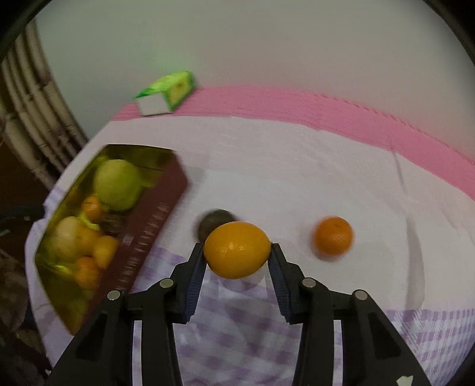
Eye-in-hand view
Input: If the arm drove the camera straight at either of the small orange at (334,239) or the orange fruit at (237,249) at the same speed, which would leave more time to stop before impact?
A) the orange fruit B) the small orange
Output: B) the small orange
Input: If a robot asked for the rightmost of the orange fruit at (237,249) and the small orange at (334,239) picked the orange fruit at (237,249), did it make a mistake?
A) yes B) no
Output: A) yes
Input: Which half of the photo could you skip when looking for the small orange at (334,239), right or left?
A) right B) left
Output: B) left
